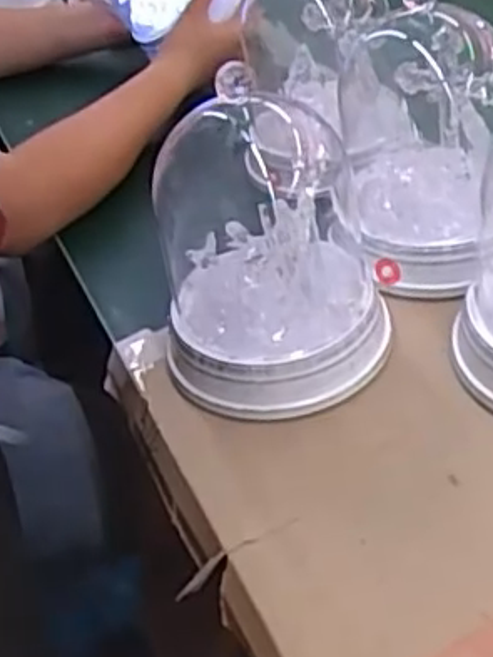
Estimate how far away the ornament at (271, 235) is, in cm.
59.3
